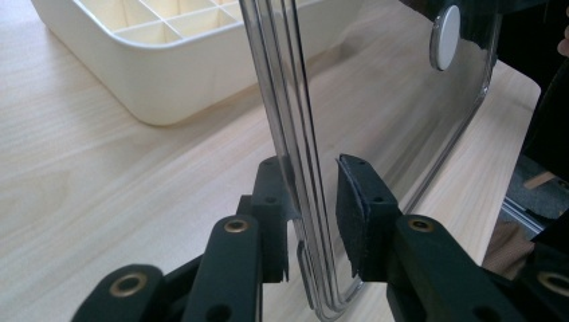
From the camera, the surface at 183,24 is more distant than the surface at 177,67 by 57 mm.
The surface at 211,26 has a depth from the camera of 267 mm.
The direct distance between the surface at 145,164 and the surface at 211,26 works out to 143 mm.
